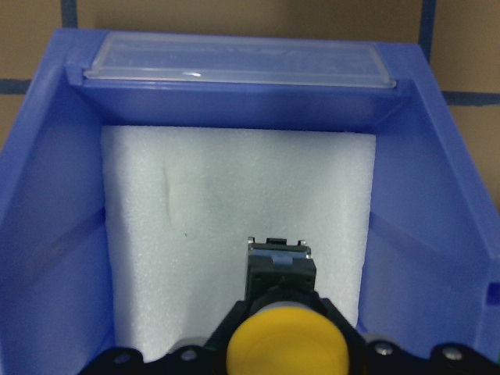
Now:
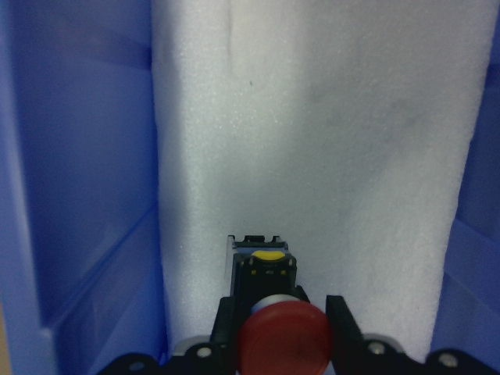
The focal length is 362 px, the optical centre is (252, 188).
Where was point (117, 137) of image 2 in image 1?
[75, 302]
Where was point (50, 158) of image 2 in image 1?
[22, 362]
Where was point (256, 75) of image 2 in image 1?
[190, 227]
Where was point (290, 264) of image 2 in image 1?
moved
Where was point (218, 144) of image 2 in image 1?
[161, 280]
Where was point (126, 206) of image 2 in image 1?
[84, 349]
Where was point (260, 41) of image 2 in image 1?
[191, 203]
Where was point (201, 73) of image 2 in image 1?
[146, 228]
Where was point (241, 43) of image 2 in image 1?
[177, 205]
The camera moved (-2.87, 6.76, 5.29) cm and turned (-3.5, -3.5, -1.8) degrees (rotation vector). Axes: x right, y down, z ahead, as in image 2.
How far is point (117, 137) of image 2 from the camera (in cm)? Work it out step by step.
Same point in image 1: (75, 302)
Lens distortion: small
With the camera's turn undone = (75, 302) rotated by (3.5, 3.5, 1.8) degrees = (101, 270)
Disparity in y = 270 - 137 = 133 px
Pixels from centre = 270 - 188 = 82 px
Depth = (focal length × move down - pixels from centre × move ahead) / disparity = (362 × 6.76 - 82 × 5.29) / 133 = (2447.12 - 433.78) / 133 = 2013.34 / 133 = 15.1 cm
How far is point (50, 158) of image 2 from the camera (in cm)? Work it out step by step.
Same point in image 1: (22, 362)
Lens distortion: small
With the camera's turn undone = (22, 362) rotated by (3.5, 3.5, 1.8) degrees = (53, 324)
Disparity in y = 324 - 158 = 166 px
Pixels from centre = 324 - 188 = 136 px
Depth = (focal length × move down - pixels from centre × move ahead) / disparity = (362 × 6.76 - 136 × 5.29) / 166 = (2447.12 - 719.44) / 166 = 1727.68 / 166 = 10.4 cm
